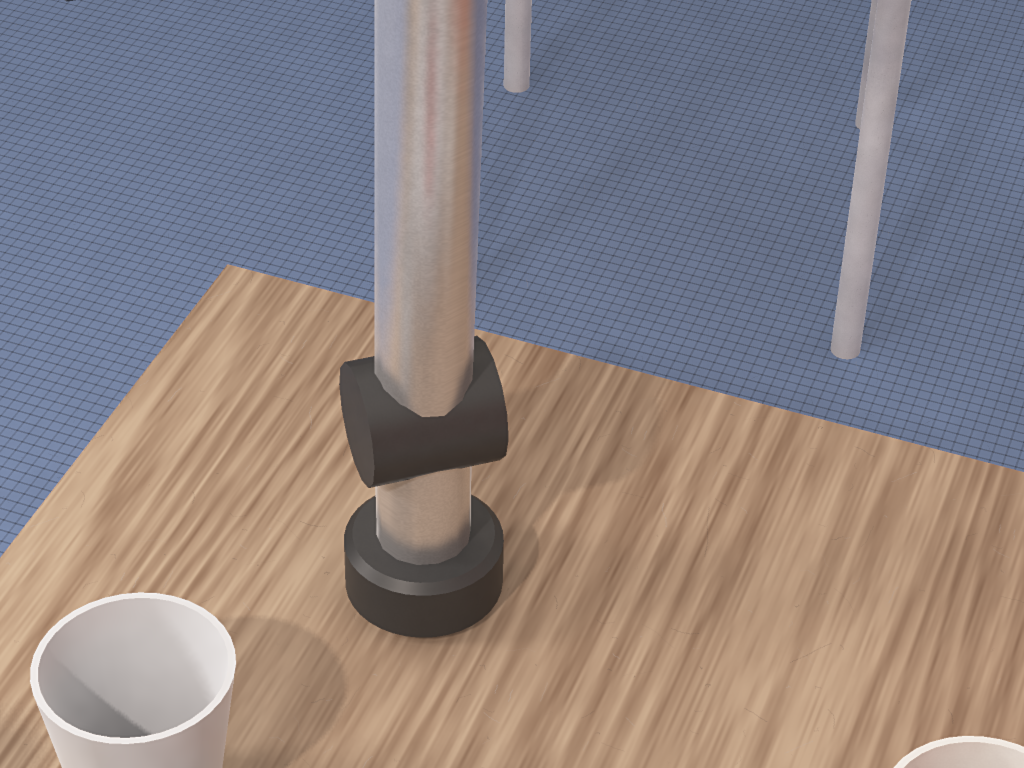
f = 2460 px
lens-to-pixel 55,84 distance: 8.7 ft.
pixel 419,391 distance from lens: 3.4 ft.
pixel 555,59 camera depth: 8.9 ft.
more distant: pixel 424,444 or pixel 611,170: Pixel 611,170.
